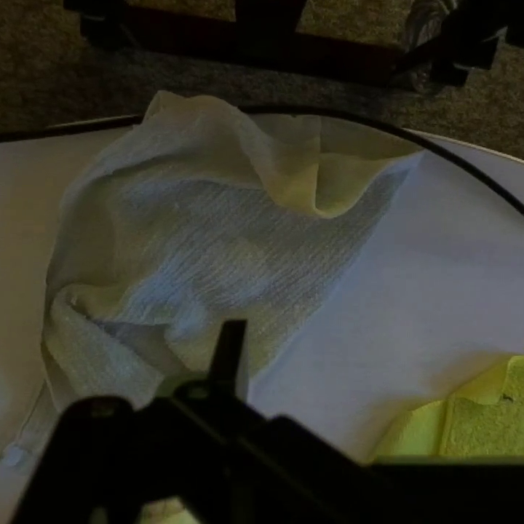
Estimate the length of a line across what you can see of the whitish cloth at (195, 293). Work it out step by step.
Physical size ≈ 18.6 cm
Edges: (62, 199), (277, 352)
Size in pixels = √((277 − 62)² + (352 − 199)²) = 264 px
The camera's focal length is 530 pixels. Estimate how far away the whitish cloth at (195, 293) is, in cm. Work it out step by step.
Distance from the camera = focal length × physical size / size in pixels = 530 × 18.6 / 264 = 37.3 cm
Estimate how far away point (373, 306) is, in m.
0.399
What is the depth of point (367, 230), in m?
0.387
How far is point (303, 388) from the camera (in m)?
0.408
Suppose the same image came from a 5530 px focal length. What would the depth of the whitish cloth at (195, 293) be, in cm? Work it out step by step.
Distance from the camera = focal length × physical size / size in pixels = 5530 × 18.6 / 264 = 389.6 cm
